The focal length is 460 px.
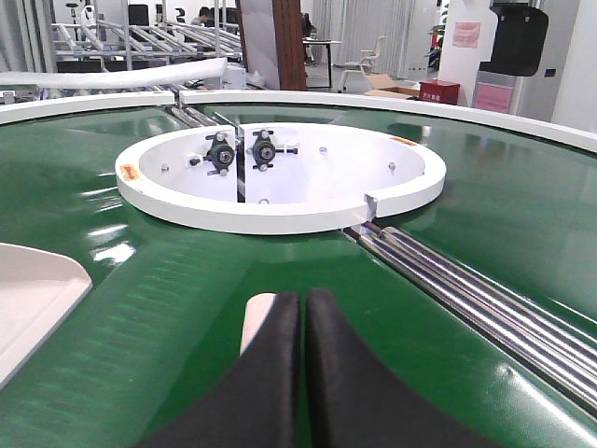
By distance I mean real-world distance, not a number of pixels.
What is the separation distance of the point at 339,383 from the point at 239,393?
1.7 centimetres

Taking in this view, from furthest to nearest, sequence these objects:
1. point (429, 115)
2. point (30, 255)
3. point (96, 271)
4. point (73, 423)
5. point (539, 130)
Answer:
point (429, 115)
point (539, 130)
point (96, 271)
point (30, 255)
point (73, 423)

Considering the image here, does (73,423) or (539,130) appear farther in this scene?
(539,130)

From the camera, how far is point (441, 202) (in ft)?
2.702

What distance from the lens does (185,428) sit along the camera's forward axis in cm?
6.6

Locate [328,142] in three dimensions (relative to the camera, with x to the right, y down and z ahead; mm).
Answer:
(77, -165, 1171)

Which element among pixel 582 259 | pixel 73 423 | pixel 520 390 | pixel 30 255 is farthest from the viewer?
pixel 582 259

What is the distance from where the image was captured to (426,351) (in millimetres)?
448

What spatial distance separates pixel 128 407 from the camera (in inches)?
14.80

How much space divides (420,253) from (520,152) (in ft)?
2.104

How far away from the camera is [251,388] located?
77 millimetres

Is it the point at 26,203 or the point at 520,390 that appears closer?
the point at 520,390

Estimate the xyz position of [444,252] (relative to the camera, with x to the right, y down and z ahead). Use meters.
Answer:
(0.205, 0.064, 0.651)

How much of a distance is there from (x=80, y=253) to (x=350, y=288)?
1.152 ft

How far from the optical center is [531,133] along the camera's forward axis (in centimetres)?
131.1

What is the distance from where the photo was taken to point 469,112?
147.7 centimetres

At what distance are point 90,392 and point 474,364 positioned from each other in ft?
1.120

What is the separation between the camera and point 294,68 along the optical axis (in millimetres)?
2064

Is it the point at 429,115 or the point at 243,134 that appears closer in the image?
the point at 243,134

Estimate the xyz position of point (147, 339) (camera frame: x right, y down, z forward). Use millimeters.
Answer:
(-147, 129, 454)

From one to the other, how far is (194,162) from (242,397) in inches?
40.21

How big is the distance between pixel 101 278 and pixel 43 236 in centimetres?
15.9

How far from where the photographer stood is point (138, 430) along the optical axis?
356mm
